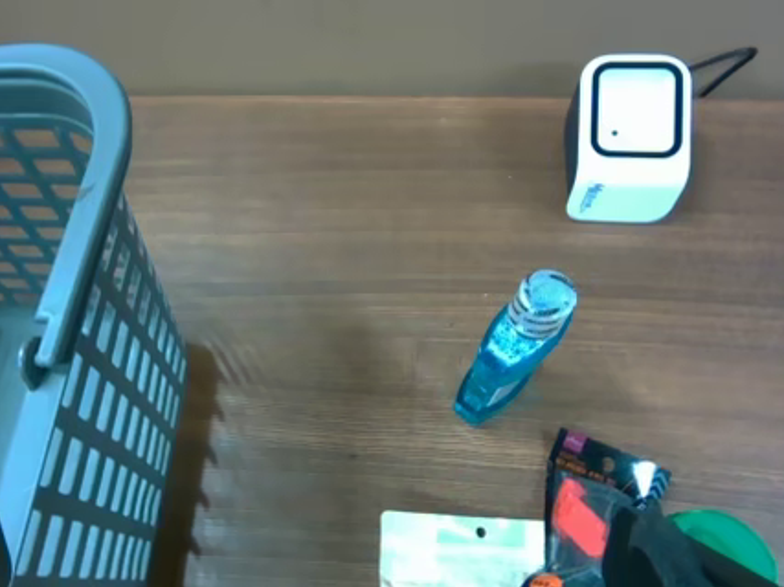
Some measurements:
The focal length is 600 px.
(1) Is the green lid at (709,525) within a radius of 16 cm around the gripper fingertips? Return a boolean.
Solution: False
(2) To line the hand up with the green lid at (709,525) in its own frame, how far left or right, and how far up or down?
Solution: 24.1 cm right and 18.9 cm down
